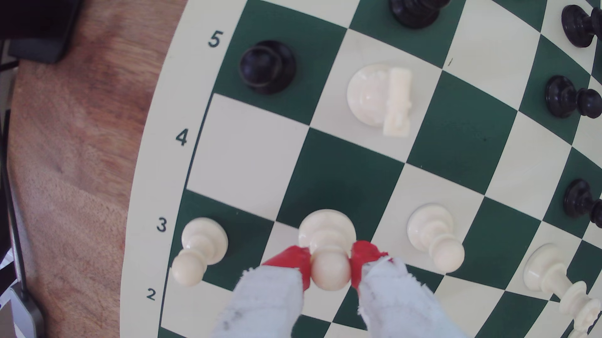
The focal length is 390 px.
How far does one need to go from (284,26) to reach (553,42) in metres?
0.11

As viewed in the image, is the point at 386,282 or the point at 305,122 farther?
the point at 305,122

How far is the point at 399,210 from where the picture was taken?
143mm

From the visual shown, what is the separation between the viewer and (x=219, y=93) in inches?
5.11

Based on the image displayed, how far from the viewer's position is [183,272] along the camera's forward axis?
118 mm

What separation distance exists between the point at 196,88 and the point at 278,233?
6.2 cm

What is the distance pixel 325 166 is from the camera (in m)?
0.14

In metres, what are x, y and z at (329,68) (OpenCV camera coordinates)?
(0.004, -0.037, 0.128)

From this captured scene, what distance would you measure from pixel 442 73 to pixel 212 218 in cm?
10.2

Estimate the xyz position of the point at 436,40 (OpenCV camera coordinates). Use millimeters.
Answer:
(43, -49, 126)

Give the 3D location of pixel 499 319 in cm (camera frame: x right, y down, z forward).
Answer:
(9.1, 7.1, 16.0)

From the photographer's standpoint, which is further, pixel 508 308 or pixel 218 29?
pixel 508 308

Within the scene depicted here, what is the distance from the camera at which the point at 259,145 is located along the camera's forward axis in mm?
135

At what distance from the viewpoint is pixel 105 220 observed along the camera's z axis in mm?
145

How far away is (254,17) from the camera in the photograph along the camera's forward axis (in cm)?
12.3

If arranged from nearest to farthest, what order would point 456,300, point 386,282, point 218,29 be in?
point 386,282 < point 218,29 < point 456,300

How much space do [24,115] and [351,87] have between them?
15.4cm

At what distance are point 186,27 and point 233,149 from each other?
0.05 m

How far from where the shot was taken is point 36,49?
0.12 meters

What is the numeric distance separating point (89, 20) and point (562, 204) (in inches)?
8.83

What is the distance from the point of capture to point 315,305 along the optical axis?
154mm

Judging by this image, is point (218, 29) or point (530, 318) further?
point (530, 318)

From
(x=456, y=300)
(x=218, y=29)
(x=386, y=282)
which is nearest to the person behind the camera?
(x=386, y=282)
